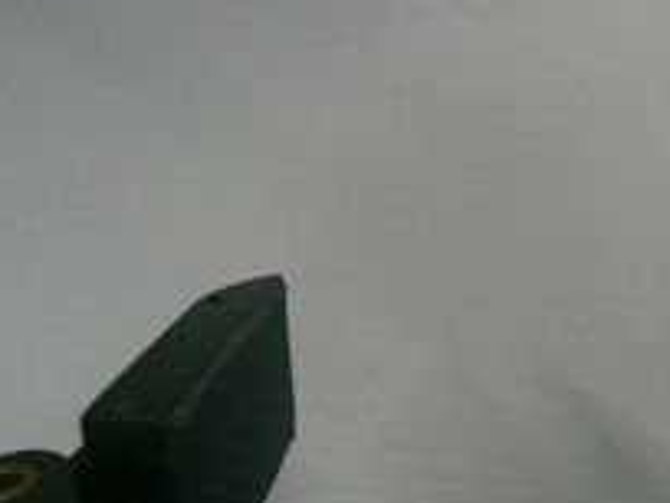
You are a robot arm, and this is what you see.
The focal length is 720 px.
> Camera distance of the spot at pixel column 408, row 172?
15.6 centimeters.
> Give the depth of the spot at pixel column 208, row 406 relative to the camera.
7.4 centimeters.
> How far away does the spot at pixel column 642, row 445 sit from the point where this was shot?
12.2 centimeters.
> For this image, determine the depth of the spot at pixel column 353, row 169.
15.7 centimeters.
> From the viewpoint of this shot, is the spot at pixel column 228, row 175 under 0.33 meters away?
Yes.
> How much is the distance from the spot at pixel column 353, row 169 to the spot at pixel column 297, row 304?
3.4 centimeters.
